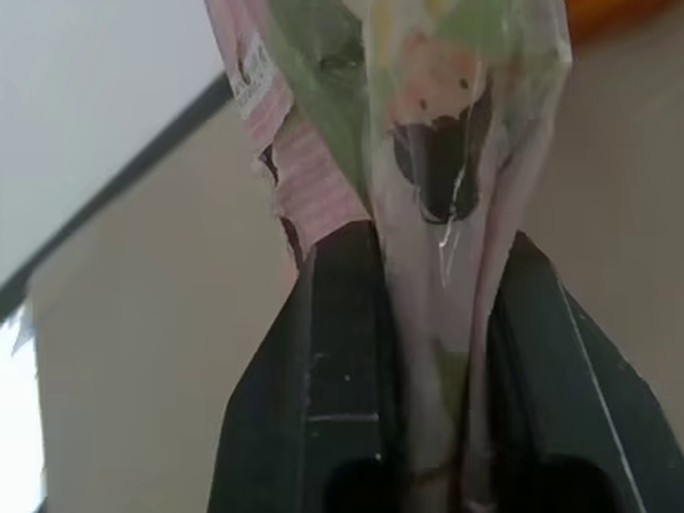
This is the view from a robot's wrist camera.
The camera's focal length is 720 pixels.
What's the distance to the surface at (450, 348) from the camera position?
(A) 6.4 centimetres (B) 9.6 centimetres (C) 2.8 centimetres (D) 4.2 centimetres
=> A
How much larger is the depth of the surface at (75, 193) than that of the surface at (227, 472)?
(A) 98.2 centimetres (B) 55.8 centimetres (C) 31.7 centimetres
=> B
Range to the surface at (380, 356)?
(A) 12.2 centimetres (B) 6.1 centimetres (C) 3.1 centimetres
=> B
